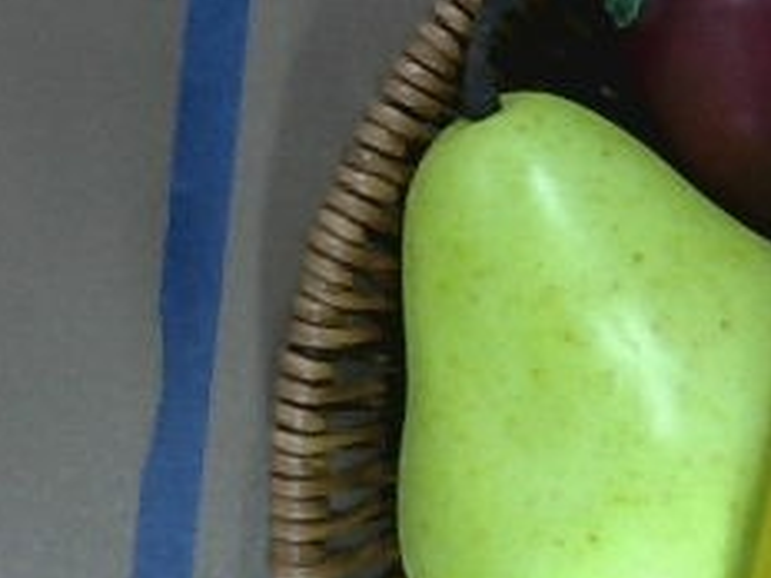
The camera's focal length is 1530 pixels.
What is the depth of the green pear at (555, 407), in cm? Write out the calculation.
Real size ≈ 5.0 cm
Opposite edges: (411, 374), (770, 458)
Size in the image = √((770 − 411)² + (458 − 374)²) = 369 px
Depth = focal length × real size / size in the image = 1530 × 5.0 / 369 = 20.7 cm
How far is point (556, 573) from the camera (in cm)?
19.9
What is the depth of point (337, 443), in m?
0.22
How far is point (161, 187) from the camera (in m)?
0.25
